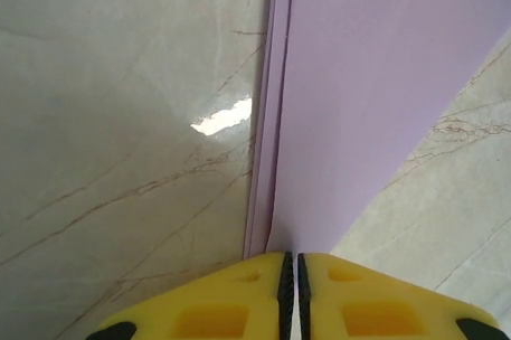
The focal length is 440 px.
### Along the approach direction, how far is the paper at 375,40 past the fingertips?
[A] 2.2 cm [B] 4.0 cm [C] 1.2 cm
[A] 2.2 cm

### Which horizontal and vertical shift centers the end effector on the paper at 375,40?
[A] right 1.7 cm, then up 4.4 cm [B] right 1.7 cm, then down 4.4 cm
[A] right 1.7 cm, then up 4.4 cm

